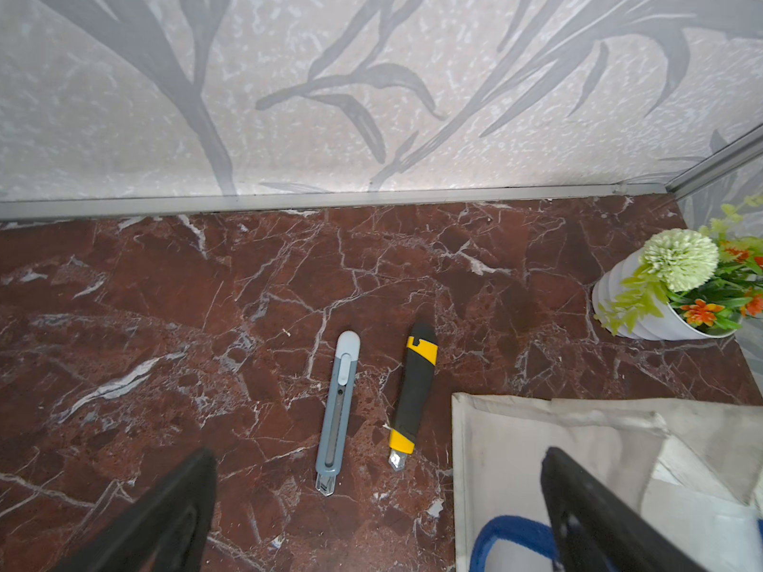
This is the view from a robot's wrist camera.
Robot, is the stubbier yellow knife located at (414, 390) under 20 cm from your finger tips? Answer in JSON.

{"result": false}

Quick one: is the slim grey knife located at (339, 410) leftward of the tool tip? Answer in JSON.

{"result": true}

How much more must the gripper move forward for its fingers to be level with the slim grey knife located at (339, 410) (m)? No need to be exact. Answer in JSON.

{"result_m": 0.21}

